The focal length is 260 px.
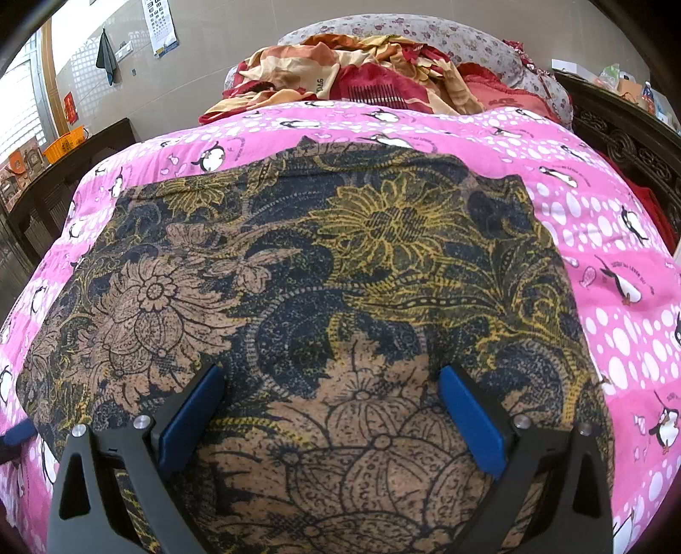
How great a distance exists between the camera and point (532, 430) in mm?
53

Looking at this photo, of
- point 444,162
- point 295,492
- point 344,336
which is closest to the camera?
point 295,492

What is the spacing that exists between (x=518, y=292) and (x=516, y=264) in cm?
2.0

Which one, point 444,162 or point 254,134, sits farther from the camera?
point 254,134

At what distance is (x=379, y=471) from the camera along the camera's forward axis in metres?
0.077

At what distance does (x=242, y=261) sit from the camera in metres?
0.155

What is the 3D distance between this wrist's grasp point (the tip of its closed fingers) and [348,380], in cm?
2.6

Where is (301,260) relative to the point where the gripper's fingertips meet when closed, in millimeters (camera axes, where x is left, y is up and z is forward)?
(17, 54, 18)

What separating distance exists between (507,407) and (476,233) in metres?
0.102

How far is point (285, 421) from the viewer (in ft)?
0.298

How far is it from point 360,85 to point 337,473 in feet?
2.478

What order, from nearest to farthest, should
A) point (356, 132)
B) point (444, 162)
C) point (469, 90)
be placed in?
point (444, 162) < point (356, 132) < point (469, 90)

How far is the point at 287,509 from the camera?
6.8 cm

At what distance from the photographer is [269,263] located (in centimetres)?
15.0

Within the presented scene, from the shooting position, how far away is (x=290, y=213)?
0.553 feet

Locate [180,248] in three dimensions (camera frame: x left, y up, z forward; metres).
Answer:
(0.113, 0.033, 0.173)

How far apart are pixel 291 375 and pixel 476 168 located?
22.0cm

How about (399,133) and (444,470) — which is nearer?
(444,470)

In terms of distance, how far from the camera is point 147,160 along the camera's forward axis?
0.261 m

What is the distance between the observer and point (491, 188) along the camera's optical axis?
15.5cm

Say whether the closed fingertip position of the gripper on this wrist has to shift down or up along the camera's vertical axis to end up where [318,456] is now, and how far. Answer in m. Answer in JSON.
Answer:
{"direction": "down", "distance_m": 0.023}

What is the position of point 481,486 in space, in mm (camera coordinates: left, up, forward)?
(-58, -74, 65)

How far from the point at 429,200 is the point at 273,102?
1.244 feet

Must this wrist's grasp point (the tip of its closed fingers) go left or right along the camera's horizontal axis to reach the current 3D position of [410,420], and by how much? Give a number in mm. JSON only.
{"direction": "right", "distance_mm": 31}

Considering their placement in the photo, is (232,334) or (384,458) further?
(232,334)

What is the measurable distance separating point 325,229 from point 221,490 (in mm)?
147

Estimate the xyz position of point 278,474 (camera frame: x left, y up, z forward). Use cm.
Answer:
(1.8, -6.6, 7.6)
